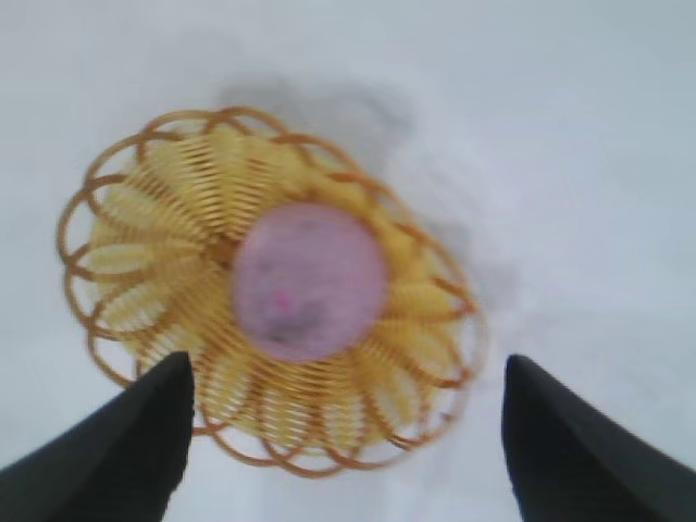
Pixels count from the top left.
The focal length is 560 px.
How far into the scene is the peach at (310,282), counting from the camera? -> 24.2 cm
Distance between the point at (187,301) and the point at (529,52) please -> 19.5 cm
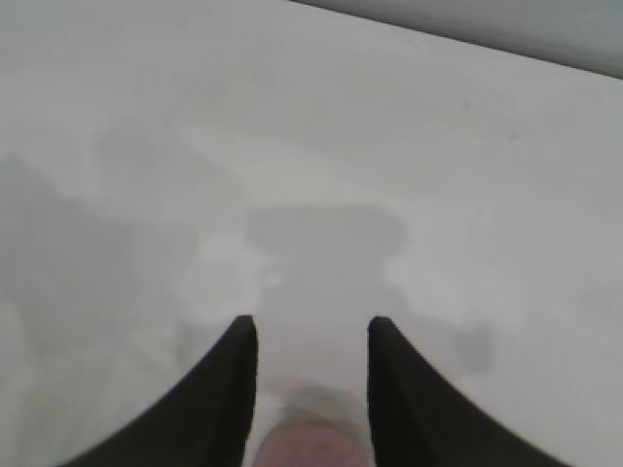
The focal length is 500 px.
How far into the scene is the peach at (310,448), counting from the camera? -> 25.9 cm
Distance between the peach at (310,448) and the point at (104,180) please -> 19.4 cm
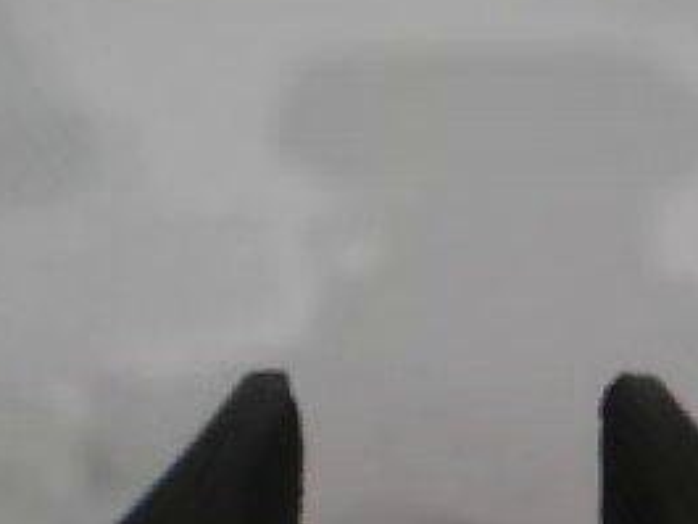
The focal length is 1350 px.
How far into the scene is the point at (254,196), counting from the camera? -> 29.5 cm
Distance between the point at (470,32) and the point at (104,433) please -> 11.6 cm
